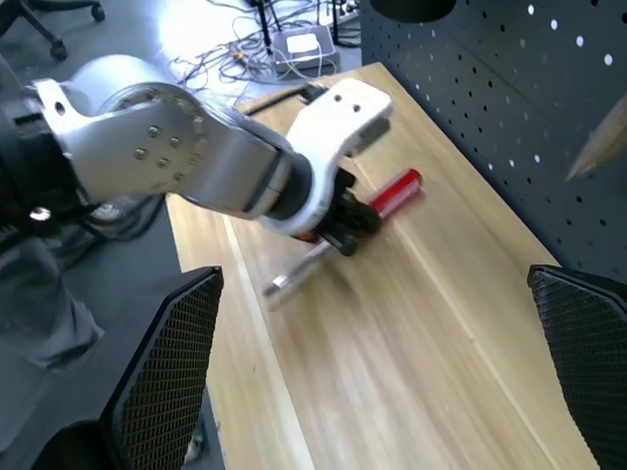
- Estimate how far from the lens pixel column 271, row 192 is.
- around 274 mm
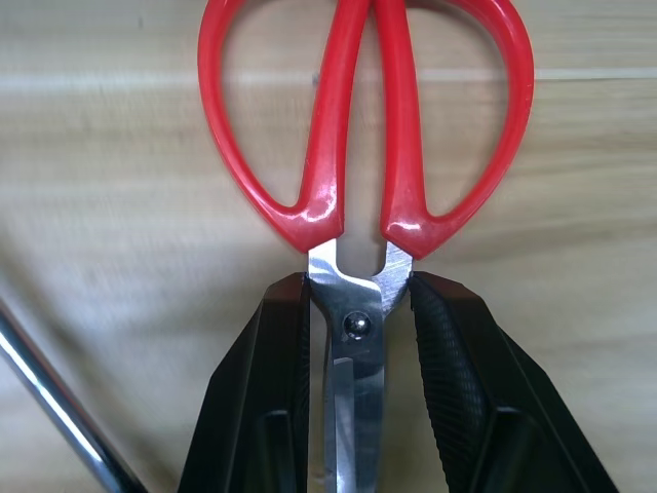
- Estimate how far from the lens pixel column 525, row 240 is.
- around 109 mm
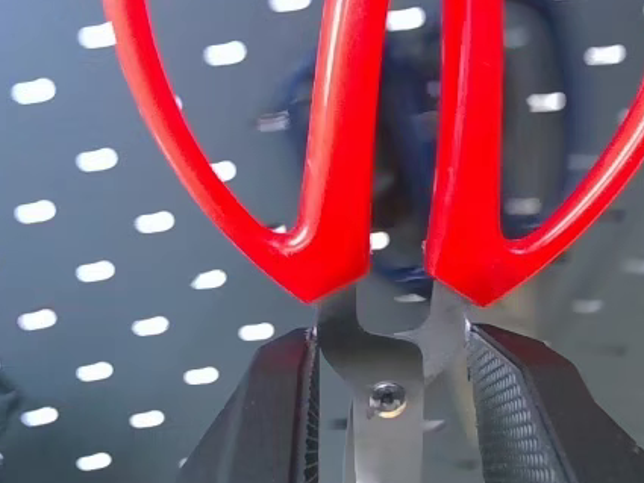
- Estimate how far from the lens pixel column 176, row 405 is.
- around 172 mm
